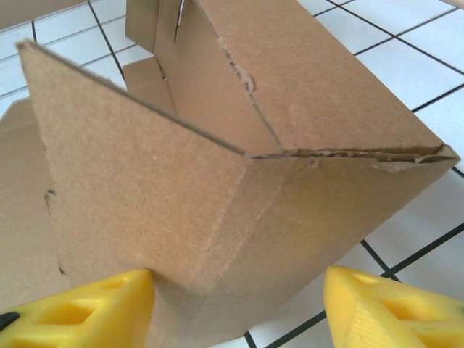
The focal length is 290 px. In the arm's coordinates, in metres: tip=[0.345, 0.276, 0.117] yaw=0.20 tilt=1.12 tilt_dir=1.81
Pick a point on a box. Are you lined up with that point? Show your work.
Box: at (184, 206)
Spot straight below the gripper: (238, 282)
Offset right in the picture ≈ -0.009 m
Offset up in the picture ≈ 0.006 m
Picture right, in the arm's axes = (cos(yaw), sin(yaw)) = (cos(0.20), sin(0.20)) = (0.980, 0.199)
Picture up, in the arm's axes = (-sin(yaw), cos(yaw)) = (-0.199, 0.980)
Move = offset right × picture right + offset up × picture up = -0.009 × (0.980, 0.199) + 0.006 × (-0.199, 0.980) = (-0.010, 0.004) m
Target = tip + move = (0.345, 0.276) + (-0.010, 0.004) = (0.335, 0.280) m
Distance to move = √((-0.010)² + 0.004²) = 0.011 m
Lined up (within 0.02 m)? 0.011 < 0.02, so yes
